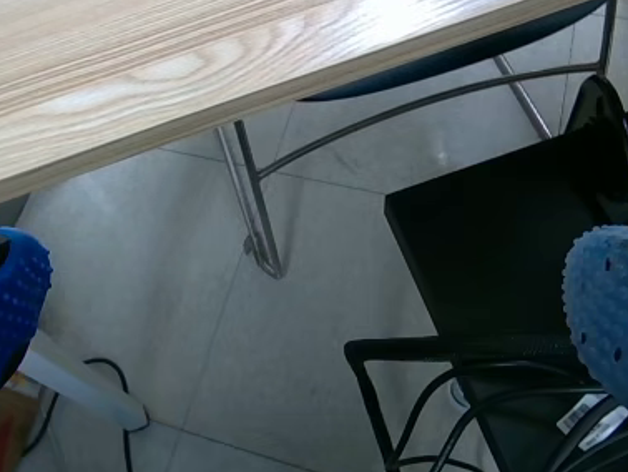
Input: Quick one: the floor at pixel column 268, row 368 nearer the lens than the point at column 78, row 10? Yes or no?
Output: No
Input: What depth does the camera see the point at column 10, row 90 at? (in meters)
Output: 0.312
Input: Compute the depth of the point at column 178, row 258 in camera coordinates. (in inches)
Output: 42.1
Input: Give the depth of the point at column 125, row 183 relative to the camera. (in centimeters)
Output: 113.5
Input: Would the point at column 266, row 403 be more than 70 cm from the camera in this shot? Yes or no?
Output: Yes
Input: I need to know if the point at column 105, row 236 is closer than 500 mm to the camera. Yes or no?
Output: No
